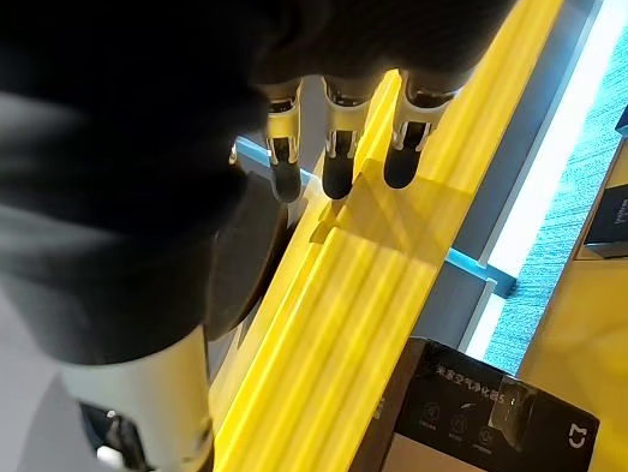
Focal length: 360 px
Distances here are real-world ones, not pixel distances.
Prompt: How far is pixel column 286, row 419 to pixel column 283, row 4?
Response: around 16.6 cm

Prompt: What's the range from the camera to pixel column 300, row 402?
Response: around 16.8 cm

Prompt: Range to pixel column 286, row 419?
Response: around 16.8 cm

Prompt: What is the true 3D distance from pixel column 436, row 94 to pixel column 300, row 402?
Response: around 14.0 cm

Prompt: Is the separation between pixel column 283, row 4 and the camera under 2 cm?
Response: no

